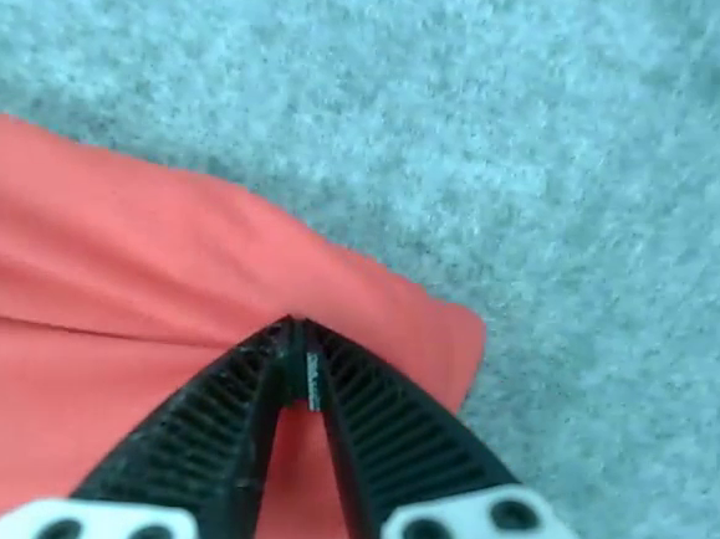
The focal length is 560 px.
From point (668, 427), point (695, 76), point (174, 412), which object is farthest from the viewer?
point (668, 427)

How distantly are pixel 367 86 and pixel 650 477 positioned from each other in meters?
0.114

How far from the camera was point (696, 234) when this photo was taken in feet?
0.412

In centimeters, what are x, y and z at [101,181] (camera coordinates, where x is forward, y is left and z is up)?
(10.6, 4.9, 1.7)

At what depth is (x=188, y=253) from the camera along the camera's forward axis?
11.1 centimetres

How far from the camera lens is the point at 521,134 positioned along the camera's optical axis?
11.6cm

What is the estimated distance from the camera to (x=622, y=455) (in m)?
0.138

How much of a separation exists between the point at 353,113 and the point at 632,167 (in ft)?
0.195

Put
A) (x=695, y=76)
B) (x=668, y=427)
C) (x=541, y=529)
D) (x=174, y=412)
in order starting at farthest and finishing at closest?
(x=668, y=427)
(x=695, y=76)
(x=174, y=412)
(x=541, y=529)

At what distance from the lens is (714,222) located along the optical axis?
0.125m

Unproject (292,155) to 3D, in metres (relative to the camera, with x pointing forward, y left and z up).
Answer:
(0.113, 0.014, 0.023)

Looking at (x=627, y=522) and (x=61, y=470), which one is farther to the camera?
(x=627, y=522)

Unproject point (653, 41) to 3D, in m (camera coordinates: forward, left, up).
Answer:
(0.114, -0.059, 0.046)

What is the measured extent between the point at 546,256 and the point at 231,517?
0.081 m

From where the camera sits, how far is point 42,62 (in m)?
0.104

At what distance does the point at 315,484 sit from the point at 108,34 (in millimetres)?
103

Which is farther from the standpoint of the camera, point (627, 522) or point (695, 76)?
point (627, 522)

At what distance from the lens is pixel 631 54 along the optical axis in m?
0.114

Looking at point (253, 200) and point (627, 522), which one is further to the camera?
point (627, 522)

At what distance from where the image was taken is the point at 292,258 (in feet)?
0.374

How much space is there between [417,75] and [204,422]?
0.076 meters

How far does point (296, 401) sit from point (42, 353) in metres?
0.053

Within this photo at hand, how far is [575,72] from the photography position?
11.4 cm
